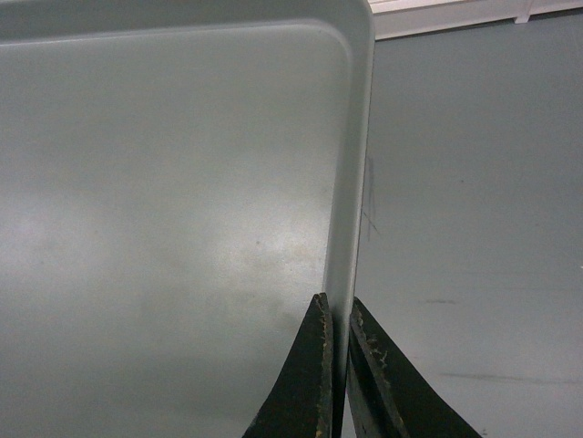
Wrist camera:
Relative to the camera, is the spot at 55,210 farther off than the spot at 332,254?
Yes.
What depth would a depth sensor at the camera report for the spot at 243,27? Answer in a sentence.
The camera is separated from the spot at 243,27 by 15.2 centimeters.
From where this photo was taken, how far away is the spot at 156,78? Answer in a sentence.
From the viewpoint of this photo, the spot at 156,78 is 15.2 centimeters away.
